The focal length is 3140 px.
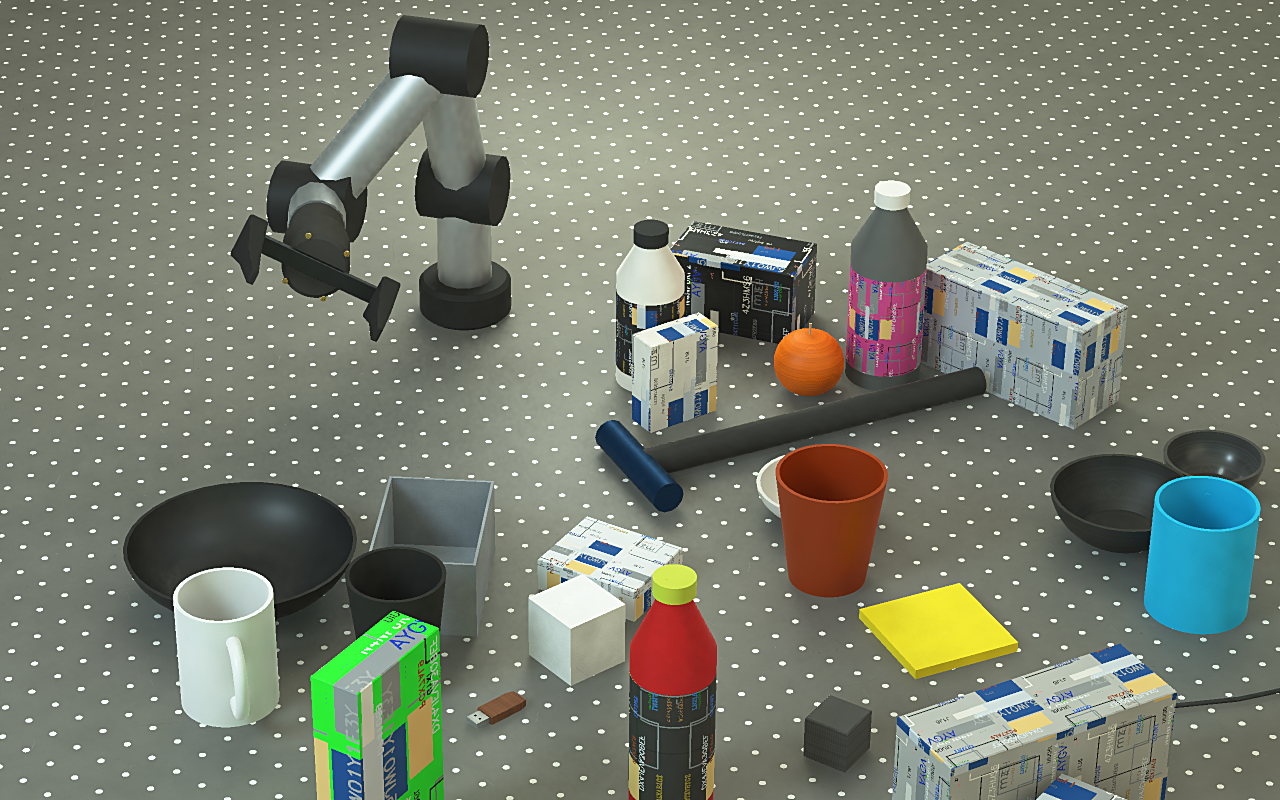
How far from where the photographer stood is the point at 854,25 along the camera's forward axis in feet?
11.11

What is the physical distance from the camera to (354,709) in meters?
2.03

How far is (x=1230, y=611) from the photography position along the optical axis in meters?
2.39

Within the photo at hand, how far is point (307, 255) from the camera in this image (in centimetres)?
251.2

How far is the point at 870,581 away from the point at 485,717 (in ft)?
1.15

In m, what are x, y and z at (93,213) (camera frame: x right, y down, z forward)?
(-0.520, -0.177, 2.988)

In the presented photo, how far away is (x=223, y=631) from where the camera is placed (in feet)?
7.36

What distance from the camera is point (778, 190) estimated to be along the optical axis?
304.3 cm

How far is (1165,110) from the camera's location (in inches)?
126.26

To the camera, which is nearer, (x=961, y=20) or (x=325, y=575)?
(x=325, y=575)

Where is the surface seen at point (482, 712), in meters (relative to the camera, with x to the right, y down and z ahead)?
(-0.115, 0.228, 2.294)

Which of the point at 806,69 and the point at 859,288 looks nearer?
the point at 859,288

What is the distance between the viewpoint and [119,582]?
244.7 centimetres

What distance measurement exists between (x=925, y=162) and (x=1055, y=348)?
19.83 inches

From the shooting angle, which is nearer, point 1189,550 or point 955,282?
point 1189,550

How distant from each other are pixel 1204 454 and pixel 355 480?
27.59 inches

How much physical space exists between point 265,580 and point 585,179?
0.88 metres
